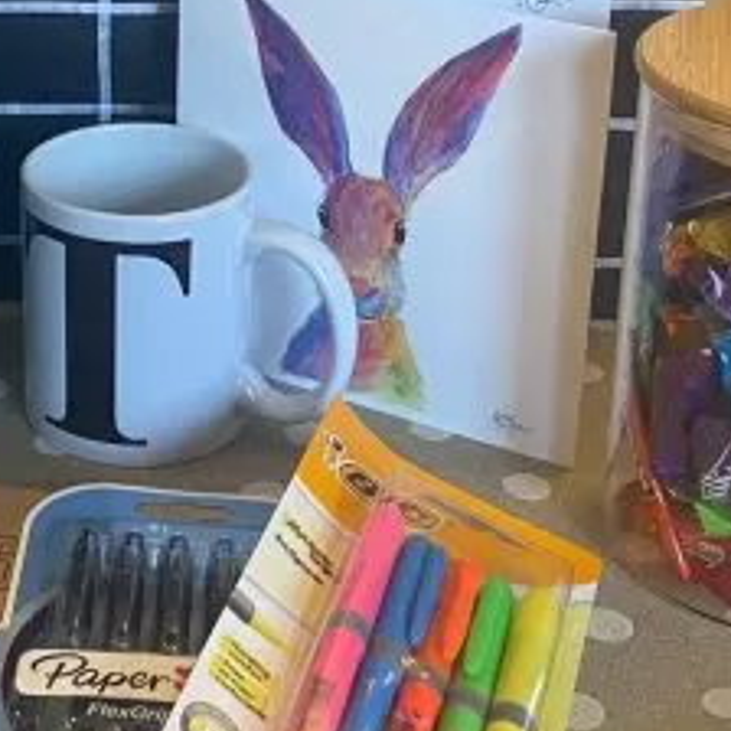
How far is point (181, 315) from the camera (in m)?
0.649
